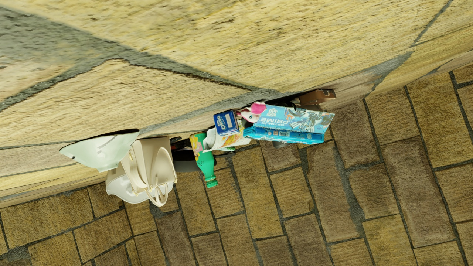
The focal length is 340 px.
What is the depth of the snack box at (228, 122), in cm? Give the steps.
Endpoints: (223, 111), (229, 135)
Actual size ≈ 7.3 cm
Size in pixels = √((229 − 223)² + (135 − 111)²) = 25 px
Depth = focal length × actual size / size in pixels = 340 × 7.3 / 25 = 99.3 cm
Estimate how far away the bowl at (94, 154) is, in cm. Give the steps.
Endpoints: (59, 151), (135, 139)
Actual size ≈ 17.0 cm
Size in pixels = √((135 − 59)² + (151 − 139)²) = 77 px
Depth = focal length × actual size / size in pixels = 340 × 17.0 / 77 = 75.1 cm
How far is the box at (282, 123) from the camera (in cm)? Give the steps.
Endpoints: (240, 112), (328, 126)
Actual size ≈ 27.2 cm
Size in pixels = √((328 − 240)² + (126 − 112)²) = 89 px
Depth = focal length × actual size / size in pixels = 340 × 27.2 / 89 = 103.9 cm
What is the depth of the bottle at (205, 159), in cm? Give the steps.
Endpoints: (196, 133), (213, 186)
Actual size ≈ 21.2 cm
Size in pixels = √((213 − 196)² + (186 − 133)²) = 56 px
Depth = focal length × actual size / size in pixels = 340 × 21.2 / 56 = 128.7 cm
